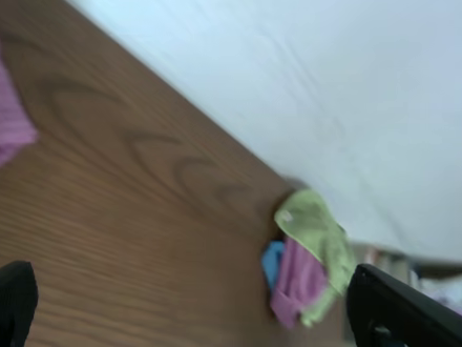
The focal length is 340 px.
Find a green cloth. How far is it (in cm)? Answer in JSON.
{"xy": [303, 219], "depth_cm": 71.0}
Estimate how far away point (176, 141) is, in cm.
48.3
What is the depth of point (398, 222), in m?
0.978
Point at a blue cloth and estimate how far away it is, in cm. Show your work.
Pixel: (271, 259)
Edge pixels: (266, 281), (275, 241)
Apparent size = sqrt((275 - 266)^2 + (281 - 241)^2) = 41 px
Physical size: about 7.7 cm
Distance from the camera = focal length * physical size / apparent size = 340 * 7.7 / 41 = 63.9 cm
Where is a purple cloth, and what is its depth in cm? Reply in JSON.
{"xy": [303, 279], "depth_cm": 67.1}
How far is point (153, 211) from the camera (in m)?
0.434
